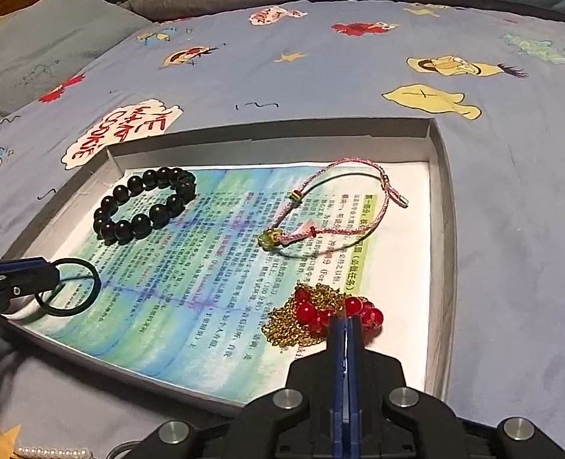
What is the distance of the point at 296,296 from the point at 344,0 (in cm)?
104.3

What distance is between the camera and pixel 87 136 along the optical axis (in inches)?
16.62

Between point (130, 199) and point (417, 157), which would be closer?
point (417, 157)

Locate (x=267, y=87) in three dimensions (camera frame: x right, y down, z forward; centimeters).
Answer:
(-2.3, -17.3, 42.2)

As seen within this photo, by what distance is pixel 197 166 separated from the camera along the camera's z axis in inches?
11.67

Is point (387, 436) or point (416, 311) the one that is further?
point (416, 311)

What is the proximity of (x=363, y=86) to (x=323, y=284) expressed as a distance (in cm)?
27.8

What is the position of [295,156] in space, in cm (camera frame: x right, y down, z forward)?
(0.9, -5.4, 26.5)

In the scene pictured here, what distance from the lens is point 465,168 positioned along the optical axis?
0.23 meters

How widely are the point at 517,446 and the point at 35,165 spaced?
536 millimetres

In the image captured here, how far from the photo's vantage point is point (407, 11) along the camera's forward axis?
28.74 inches

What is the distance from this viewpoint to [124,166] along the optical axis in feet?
1.06

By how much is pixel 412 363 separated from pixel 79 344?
0.590 ft

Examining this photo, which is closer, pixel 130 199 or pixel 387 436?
pixel 387 436

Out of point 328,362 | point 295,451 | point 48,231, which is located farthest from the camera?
point 48,231

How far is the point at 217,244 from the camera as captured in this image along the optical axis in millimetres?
223

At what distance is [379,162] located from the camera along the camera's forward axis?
0.803ft

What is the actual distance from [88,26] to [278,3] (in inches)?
23.82

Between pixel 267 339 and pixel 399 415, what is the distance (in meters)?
0.10

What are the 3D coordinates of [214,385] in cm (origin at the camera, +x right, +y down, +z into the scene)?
(-3.2, 6.8, 14.9)

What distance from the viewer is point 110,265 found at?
0.759ft

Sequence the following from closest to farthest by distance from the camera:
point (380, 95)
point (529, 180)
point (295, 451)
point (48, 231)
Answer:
point (295, 451), point (529, 180), point (48, 231), point (380, 95)

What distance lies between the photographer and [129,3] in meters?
1.06
